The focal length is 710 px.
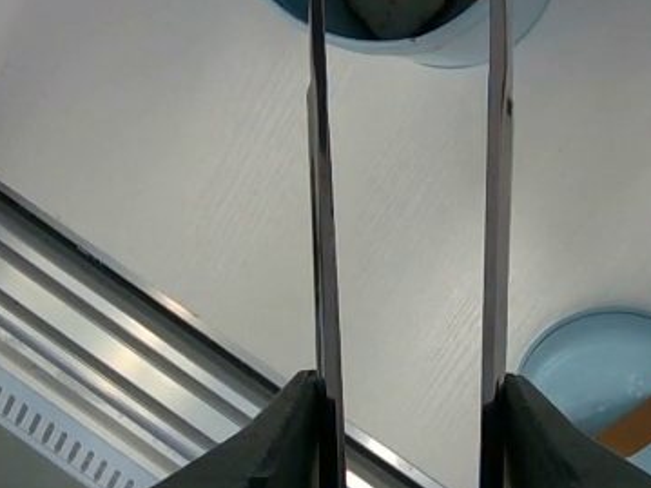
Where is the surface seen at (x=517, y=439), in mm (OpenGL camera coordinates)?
(30, -31, -107)

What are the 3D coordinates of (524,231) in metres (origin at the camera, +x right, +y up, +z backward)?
(0.106, 0.007, -0.368)

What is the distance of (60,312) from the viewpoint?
1.549 feet

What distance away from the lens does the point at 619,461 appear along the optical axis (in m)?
0.089

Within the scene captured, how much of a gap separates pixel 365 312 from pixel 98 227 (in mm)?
172

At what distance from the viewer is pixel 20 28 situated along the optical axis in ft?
1.441

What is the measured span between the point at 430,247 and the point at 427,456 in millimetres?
126

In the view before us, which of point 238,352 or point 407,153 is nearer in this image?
point 407,153

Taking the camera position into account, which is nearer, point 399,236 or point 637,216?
point 637,216

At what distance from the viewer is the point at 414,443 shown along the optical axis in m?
0.412

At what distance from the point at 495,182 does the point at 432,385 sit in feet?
0.402

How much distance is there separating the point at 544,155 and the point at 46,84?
0.948 ft

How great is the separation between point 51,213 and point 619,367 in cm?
34.5

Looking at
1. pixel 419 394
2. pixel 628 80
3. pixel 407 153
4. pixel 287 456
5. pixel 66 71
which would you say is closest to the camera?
pixel 287 456

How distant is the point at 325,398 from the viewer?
0.131 metres

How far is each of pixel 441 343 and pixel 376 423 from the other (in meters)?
0.066

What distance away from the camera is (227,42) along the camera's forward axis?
400 millimetres

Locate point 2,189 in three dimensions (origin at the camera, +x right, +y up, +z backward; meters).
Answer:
(-0.197, 0.032, -0.468)

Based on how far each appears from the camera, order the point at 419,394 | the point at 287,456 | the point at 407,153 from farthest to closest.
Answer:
the point at 419,394, the point at 407,153, the point at 287,456

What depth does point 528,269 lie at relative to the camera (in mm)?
371

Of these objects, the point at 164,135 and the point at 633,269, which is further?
the point at 164,135

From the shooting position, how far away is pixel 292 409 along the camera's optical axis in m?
0.117

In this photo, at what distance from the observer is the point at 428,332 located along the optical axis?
396mm
